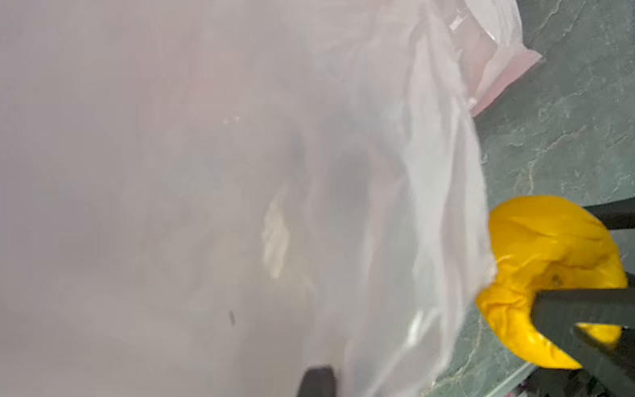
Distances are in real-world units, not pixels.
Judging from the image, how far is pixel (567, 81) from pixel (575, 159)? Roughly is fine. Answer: About 62mm.
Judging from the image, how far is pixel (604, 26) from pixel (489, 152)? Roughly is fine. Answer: About 183mm.
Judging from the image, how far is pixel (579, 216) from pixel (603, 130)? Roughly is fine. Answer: About 277mm.
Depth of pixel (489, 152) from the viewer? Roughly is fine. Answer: About 399mm.
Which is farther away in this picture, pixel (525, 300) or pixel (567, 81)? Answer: Pixel (567, 81).
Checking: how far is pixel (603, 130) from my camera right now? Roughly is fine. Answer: About 475mm.
